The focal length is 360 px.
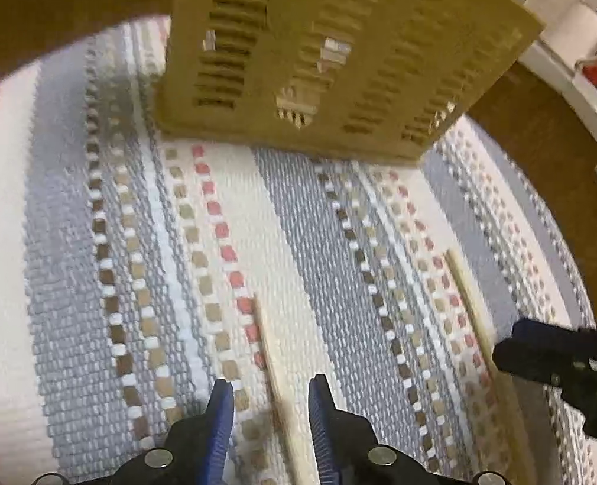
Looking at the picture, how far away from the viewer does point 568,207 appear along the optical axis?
69.6cm

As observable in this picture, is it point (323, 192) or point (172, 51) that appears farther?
point (323, 192)

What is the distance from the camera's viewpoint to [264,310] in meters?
0.159

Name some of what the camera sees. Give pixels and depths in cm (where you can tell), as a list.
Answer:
- tan slotted utensil basket (332, 32): 14.9 cm
- paper roll (586, 32)
- mat (66, 275): 13.2 cm

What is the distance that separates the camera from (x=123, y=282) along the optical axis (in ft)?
0.463

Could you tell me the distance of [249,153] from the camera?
0.203 meters

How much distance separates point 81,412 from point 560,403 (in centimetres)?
31.2

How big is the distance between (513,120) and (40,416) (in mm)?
991

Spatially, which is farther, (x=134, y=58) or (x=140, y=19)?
(x=140, y=19)

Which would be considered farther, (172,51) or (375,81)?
(375,81)

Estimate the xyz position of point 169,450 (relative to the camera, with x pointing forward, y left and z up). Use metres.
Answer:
(0.073, 0.031, -0.049)

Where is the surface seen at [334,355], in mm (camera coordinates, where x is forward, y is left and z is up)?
(160, -17, -51)

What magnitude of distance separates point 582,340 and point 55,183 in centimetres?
29.9

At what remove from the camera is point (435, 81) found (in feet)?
0.600

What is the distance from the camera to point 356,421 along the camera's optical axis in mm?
89

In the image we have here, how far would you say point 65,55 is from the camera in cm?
19.8

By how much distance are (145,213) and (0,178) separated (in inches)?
3.42

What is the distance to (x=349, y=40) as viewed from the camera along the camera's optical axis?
15.4 centimetres
